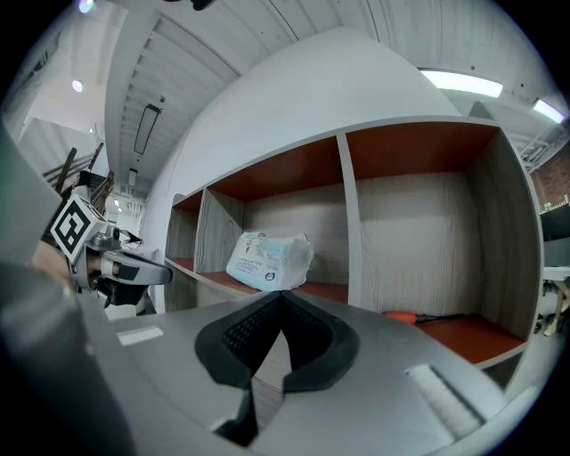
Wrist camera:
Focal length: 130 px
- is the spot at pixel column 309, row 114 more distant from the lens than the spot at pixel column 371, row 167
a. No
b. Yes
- b.
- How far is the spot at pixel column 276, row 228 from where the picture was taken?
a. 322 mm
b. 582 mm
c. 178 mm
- a.
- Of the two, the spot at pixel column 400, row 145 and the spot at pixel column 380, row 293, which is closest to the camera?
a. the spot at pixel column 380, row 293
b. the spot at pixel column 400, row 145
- b.
